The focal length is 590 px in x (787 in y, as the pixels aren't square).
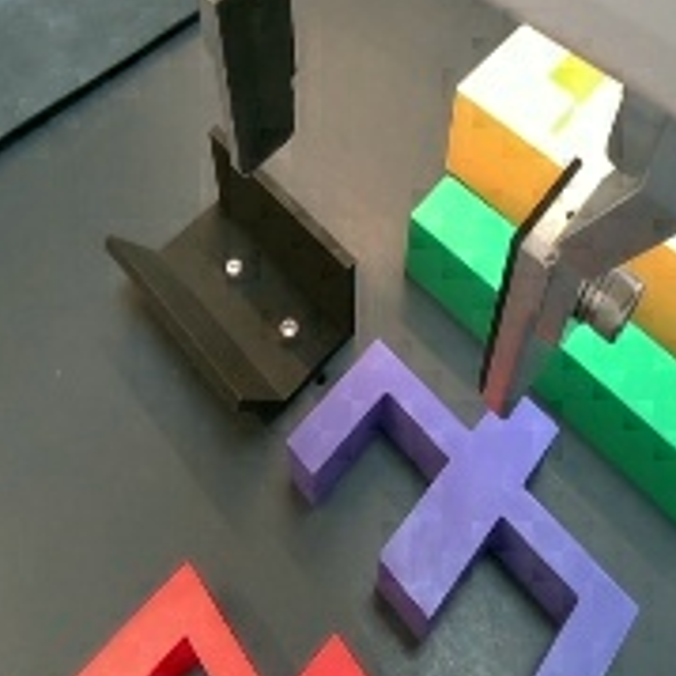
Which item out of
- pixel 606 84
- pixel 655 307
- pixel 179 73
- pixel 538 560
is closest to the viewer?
pixel 538 560

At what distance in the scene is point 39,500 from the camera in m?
0.306

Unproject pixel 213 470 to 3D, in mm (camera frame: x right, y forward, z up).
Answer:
(-67, 314, -53)

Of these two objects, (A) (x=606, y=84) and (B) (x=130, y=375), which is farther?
(A) (x=606, y=84)

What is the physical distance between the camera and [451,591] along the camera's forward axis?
0.261 meters

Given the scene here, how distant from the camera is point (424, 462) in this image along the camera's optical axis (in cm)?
30.5

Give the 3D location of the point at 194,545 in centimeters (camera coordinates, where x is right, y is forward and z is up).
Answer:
(-7.3, 29.5, -7.9)

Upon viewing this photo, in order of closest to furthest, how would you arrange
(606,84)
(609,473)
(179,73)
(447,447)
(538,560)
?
(538,560)
(447,447)
(609,473)
(606,84)
(179,73)

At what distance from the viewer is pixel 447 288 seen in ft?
1.154

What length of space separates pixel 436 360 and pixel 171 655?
186 mm

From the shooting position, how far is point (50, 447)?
320 mm

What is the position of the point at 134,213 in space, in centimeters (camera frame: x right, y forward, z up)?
(-13.7, 39.9, 6.3)

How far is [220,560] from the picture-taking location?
29.2 centimetres

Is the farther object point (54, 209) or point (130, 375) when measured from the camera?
point (54, 209)

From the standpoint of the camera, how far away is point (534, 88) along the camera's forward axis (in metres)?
0.373

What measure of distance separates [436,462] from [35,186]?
12.18 inches

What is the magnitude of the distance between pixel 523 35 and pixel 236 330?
0.791 ft

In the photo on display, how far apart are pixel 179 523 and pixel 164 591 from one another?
0.047m

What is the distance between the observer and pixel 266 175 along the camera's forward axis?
0.347 metres

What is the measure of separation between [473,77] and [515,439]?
0.185 m

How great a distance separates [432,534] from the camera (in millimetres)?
266

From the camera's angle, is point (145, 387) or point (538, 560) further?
point (145, 387)

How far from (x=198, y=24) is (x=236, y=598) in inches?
14.40
